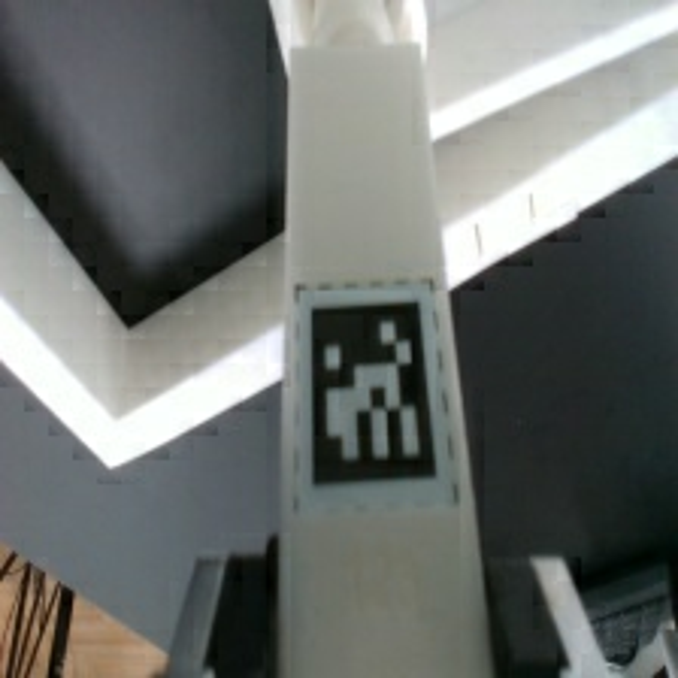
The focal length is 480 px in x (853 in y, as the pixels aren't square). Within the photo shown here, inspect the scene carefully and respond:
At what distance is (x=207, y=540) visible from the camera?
0.354m

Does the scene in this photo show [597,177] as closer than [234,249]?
Yes

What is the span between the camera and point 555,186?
0.571 ft

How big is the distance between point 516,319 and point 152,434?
18.9cm

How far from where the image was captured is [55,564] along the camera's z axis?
1.157 ft

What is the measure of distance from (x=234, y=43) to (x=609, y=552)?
412 millimetres

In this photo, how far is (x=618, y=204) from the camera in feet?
0.741

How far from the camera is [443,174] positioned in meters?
0.187

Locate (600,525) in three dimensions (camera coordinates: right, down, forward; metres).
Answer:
(0.213, 0.089, 0.397)

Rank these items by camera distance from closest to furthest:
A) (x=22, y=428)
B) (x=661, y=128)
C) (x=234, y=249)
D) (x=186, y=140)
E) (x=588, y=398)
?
(x=661, y=128), (x=186, y=140), (x=234, y=249), (x=22, y=428), (x=588, y=398)

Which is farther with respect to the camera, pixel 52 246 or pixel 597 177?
pixel 52 246

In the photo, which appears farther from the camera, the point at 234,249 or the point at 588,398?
the point at 588,398

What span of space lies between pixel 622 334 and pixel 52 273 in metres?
0.291

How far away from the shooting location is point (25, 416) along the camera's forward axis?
264 millimetres

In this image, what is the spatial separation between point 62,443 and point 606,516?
396 millimetres

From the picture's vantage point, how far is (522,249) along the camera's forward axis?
23.5 cm

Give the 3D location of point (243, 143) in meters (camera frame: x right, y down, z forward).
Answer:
(-0.040, -0.043, 0.193)

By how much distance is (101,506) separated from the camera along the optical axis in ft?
1.042

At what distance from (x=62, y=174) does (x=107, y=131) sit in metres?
0.024

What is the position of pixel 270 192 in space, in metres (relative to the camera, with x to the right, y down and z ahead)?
(-0.031, -0.034, 0.205)

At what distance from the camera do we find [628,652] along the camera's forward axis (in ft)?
1.695

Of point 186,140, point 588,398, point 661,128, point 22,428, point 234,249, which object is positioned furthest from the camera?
point 588,398

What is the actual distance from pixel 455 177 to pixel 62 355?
0.164 m
